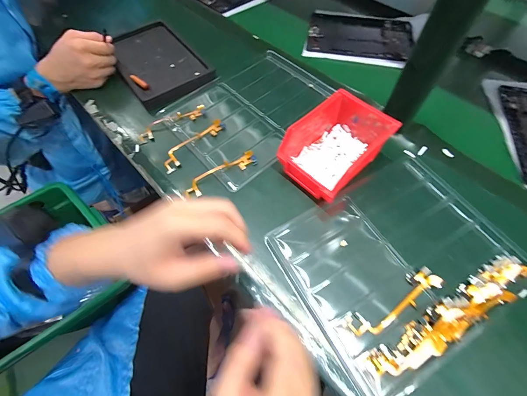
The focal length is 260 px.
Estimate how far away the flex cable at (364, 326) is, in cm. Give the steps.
Endpoints: (350, 331), (437, 275)
Actual size ~ 12.3 cm
Apparent size = sqrt((437 - 350)**2 + (331 - 275)**2) = 103 px
Depth = focal length * actual size / apparent size = 260 * 12.3 / 103 = 31.0 cm
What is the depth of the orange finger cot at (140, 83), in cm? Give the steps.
Endpoints: (129, 75), (149, 89)
Actual size ~ 4.6 cm
Apparent size = sqrt((149 - 129)**2 + (89 - 75)**2) = 24 px
Depth = focal length * actual size / apparent size = 260 * 4.6 / 24 = 49.8 cm
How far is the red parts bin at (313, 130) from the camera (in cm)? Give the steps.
Endpoints: (294, 181), (370, 105)
Actual size ~ 15.8 cm
Apparent size = sqrt((370 - 294)**2 + (181 - 105)**2) = 107 px
Depth = focal length * actual size / apparent size = 260 * 15.8 / 107 = 38.4 cm
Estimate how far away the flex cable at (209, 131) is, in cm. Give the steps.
Endpoints: (164, 166), (220, 119)
Actual size ~ 11.9 cm
Apparent size = sqrt((220 - 164)**2 + (166 - 119)**2) = 73 px
Depth = focal length * actual size / apparent size = 260 * 11.9 / 73 = 42.4 cm
